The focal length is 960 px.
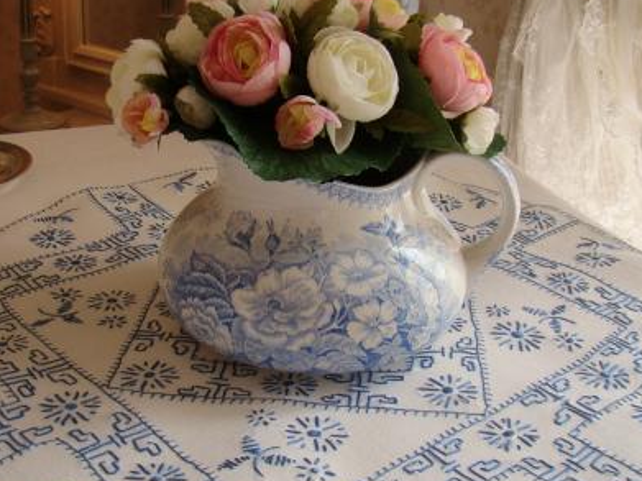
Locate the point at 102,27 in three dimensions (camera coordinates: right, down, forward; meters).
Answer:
(-0.61, -0.59, 2.69)

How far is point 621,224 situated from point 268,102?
118 centimetres

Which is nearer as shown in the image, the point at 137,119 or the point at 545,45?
the point at 137,119

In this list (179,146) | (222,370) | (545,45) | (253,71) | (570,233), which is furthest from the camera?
(545,45)

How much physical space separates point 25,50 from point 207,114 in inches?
82.0

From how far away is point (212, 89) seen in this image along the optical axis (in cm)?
66

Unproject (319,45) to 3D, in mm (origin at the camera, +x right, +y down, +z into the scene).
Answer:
(-1, -128, 642)

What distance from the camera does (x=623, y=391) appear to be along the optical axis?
757 mm

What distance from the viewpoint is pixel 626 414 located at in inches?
28.6

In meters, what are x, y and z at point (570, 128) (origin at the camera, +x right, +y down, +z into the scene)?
(0.43, -0.19, 1.71)

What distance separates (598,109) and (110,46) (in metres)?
1.52

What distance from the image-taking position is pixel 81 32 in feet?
9.00

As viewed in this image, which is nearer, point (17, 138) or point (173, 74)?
point (173, 74)

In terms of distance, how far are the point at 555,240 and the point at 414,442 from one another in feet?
1.41

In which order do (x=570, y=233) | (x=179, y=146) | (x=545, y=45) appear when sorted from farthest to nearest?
(x=545, y=45) > (x=179, y=146) > (x=570, y=233)

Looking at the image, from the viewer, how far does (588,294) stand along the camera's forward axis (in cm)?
92

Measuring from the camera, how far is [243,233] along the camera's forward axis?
703 millimetres

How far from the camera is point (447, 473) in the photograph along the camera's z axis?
2.12 ft

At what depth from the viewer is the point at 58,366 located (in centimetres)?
75

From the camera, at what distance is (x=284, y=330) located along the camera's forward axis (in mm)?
701

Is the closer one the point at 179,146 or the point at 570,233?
the point at 570,233

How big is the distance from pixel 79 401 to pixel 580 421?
1.22 ft

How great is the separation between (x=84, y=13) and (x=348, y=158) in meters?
2.24
